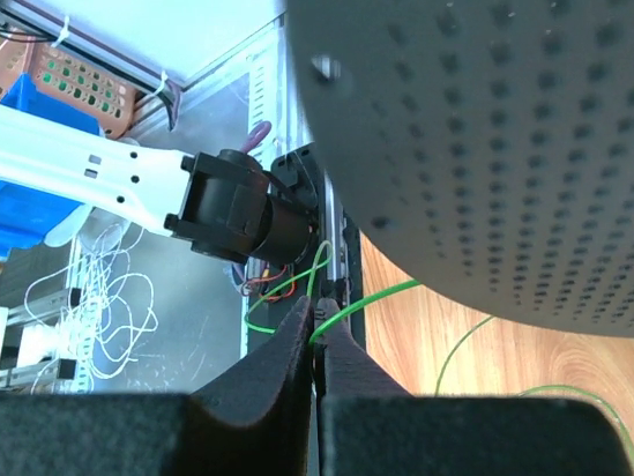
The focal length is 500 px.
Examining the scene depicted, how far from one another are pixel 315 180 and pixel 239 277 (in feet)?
0.466

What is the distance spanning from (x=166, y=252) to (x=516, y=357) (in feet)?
1.578

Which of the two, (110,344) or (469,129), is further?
(110,344)

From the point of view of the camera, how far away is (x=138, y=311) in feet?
2.246

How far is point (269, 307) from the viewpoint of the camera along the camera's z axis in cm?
51.3

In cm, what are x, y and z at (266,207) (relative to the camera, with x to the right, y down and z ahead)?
(-4.5, -2.7, 45.0)

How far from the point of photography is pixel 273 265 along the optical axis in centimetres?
49.2

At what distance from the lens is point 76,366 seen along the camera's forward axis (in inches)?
29.92

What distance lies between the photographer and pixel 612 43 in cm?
4.2

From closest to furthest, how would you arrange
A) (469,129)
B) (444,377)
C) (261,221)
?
(469,129) < (444,377) < (261,221)

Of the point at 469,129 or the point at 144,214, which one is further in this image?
the point at 144,214

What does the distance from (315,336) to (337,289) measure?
35.7 cm

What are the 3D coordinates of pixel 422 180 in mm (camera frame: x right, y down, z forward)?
(13, -7, 61)

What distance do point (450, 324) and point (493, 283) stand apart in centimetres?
30.7

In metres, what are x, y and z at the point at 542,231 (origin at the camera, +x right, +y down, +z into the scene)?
(0.033, -0.001, 0.071)

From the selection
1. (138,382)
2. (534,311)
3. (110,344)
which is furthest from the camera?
(110,344)

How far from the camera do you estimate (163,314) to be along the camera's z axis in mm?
642

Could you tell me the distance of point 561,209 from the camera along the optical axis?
0.215 feet

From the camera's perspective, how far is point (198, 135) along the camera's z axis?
0.700 metres

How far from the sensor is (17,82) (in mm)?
682

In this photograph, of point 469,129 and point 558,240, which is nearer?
point 469,129

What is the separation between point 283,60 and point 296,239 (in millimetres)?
255

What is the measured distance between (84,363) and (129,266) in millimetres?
163
